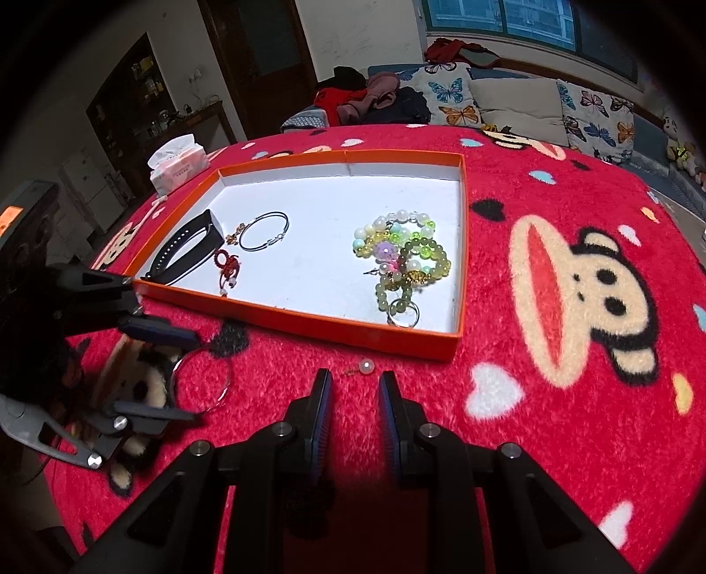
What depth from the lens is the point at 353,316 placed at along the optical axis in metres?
0.161

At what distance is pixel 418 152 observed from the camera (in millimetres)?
221

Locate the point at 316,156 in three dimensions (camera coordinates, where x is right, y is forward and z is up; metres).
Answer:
(-0.040, 0.256, 0.157)

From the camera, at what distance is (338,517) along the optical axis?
9.6 centimetres

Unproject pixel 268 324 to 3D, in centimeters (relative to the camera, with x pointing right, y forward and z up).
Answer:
(-5.2, 15.9, -1.2)

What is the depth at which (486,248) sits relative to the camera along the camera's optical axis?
176mm

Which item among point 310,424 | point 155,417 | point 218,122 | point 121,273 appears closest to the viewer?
point 310,424

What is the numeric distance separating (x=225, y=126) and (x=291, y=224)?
2.675 m

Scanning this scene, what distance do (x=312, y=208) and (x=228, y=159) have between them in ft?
1.127

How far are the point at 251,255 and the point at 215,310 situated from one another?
0.208 ft

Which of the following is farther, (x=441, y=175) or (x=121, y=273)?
(x=121, y=273)

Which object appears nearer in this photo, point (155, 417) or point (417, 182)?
point (155, 417)

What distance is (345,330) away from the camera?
0.434 feet

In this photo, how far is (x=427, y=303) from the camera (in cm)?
15.7

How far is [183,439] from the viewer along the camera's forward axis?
4.98 inches

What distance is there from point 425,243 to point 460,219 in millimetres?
47

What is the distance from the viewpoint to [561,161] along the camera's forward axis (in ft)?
0.780
